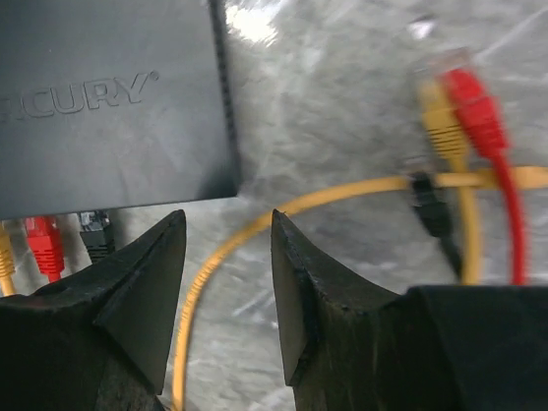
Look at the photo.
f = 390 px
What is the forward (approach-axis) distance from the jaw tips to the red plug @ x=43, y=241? About 0.5in.
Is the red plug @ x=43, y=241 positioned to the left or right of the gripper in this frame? Left.
